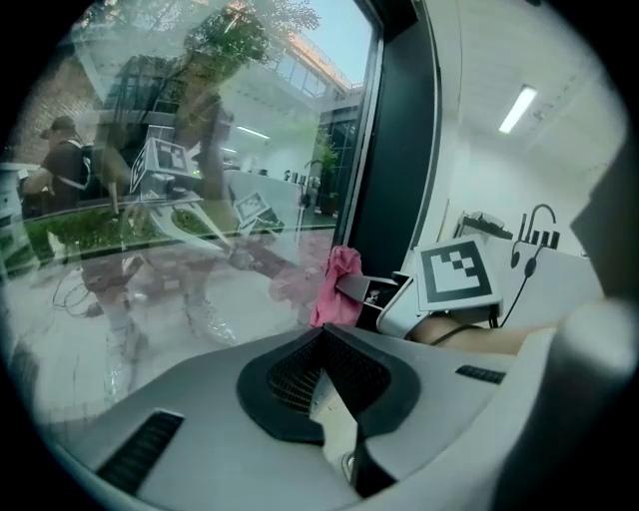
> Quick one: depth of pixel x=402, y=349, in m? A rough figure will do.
0.07m
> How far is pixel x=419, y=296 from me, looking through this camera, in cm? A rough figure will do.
11cm
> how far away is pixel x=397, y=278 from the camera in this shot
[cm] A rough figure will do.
15cm
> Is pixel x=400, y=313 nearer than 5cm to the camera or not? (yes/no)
no
